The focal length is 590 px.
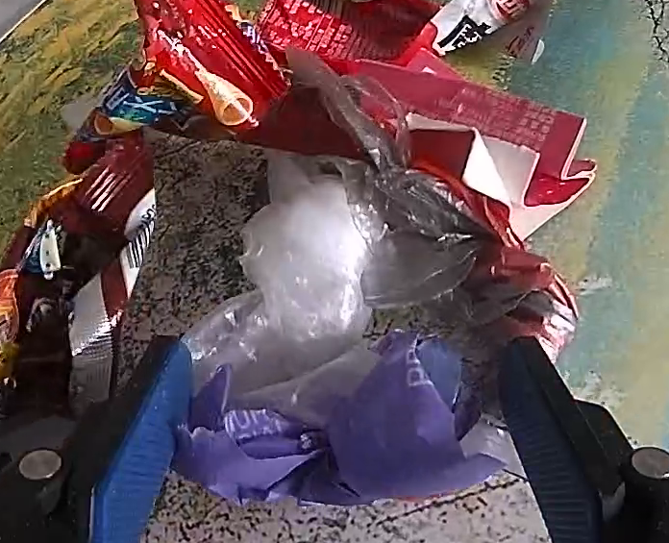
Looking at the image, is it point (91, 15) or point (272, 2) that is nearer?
point (272, 2)

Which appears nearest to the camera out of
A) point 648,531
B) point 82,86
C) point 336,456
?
point 648,531

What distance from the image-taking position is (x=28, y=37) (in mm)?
312

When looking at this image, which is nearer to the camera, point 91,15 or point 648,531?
point 648,531

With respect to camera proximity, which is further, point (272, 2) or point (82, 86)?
point (82, 86)

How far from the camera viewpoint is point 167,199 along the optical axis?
201 millimetres

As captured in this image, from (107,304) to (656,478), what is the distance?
0.123 metres

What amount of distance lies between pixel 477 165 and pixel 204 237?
9.3 cm

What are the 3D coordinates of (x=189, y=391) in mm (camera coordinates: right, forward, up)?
(-30, 119, -25)

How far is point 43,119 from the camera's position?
251 millimetres

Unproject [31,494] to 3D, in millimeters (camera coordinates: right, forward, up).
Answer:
(-43, 73, -33)

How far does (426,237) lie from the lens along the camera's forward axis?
13.7cm

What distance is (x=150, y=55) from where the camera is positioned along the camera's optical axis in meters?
0.137

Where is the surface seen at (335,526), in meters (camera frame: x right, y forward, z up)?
(0.000, 0.130, -0.060)

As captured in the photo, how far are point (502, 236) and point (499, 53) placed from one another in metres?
0.110

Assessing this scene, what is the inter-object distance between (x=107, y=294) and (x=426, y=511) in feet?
0.303

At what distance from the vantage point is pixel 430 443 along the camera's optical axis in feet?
0.323

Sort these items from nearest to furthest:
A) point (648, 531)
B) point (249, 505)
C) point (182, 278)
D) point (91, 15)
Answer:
point (648, 531), point (249, 505), point (182, 278), point (91, 15)

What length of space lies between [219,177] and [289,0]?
7.7cm

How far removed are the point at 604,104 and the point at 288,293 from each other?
0.434ft

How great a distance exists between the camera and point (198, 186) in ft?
0.661

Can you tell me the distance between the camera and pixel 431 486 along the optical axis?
10.6 cm

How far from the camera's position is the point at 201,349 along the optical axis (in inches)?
5.05
